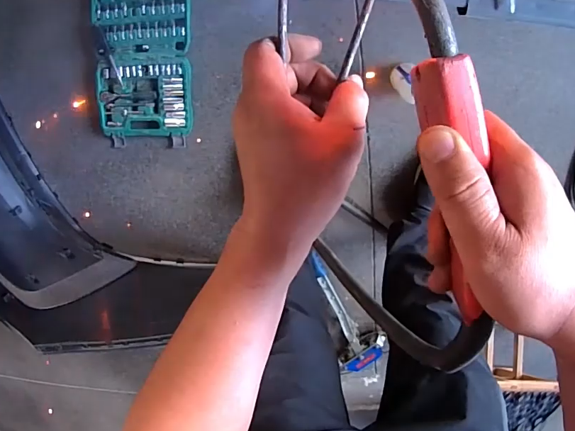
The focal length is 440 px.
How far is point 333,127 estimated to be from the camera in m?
0.26

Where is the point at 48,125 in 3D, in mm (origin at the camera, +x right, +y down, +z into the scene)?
(-681, -262, 1084)

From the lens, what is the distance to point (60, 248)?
1.09 m

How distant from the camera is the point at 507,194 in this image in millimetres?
186

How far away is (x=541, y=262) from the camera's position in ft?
0.56

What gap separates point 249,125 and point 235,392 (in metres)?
0.18

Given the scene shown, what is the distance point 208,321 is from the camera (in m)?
0.28

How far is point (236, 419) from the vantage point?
291 mm

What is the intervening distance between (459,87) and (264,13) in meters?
0.83

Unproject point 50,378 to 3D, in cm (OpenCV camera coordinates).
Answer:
(-100.2, 66.6, 153.0)

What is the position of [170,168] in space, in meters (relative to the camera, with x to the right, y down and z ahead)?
(-0.302, -0.123, 1.094)

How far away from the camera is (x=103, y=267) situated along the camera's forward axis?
124.7cm

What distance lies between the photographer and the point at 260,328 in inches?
11.41

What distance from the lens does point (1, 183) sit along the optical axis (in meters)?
1.03

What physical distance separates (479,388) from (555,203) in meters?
0.44
